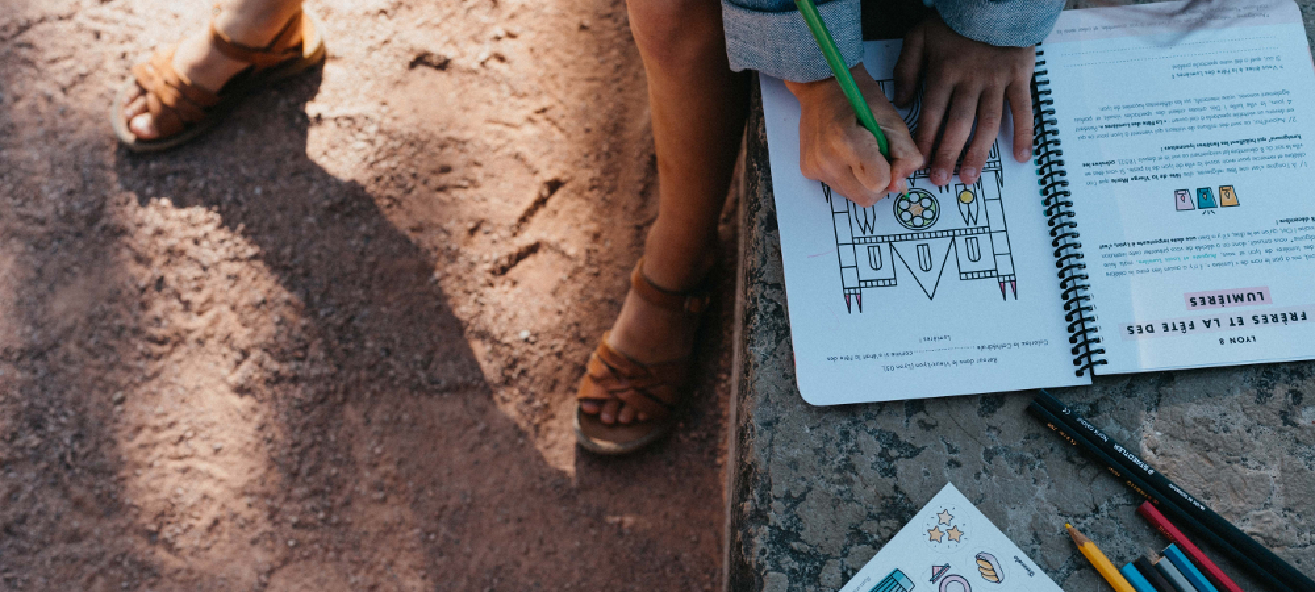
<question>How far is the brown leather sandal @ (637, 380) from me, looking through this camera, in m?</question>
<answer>0.701 metres.</answer>
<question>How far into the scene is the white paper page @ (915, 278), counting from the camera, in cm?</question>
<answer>46.4 centimetres.</answer>
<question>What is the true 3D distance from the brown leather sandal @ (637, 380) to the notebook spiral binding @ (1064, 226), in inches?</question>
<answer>13.3 inches.</answer>
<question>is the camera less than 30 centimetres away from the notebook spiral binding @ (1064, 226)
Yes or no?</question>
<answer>No.</answer>
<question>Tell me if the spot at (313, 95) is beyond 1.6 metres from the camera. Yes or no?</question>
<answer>No.</answer>
